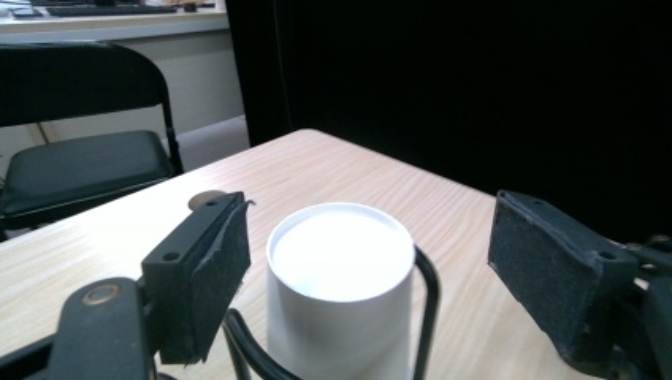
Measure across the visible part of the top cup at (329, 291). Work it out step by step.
Physical span ~ 5.6 cm
Opposite edges: (268, 291), (411, 291)
Span in pixels = 411 - 268 = 143 px
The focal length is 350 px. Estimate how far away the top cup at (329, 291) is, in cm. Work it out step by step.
Distance = focal length * physical span / span in pixels = 350 * 5.6 / 143 = 13.7 cm
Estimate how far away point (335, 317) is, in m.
0.119
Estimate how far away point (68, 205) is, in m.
0.851
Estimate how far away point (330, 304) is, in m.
0.117
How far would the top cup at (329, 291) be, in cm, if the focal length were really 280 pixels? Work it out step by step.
Distance = focal length * physical span / span in pixels = 280 * 5.6 / 143 = 11.0 cm
